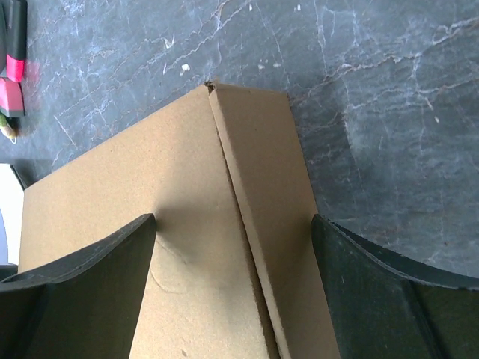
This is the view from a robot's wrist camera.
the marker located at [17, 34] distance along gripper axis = 29.3 cm
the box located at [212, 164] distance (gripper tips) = 4.1 cm
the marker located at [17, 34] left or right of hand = left
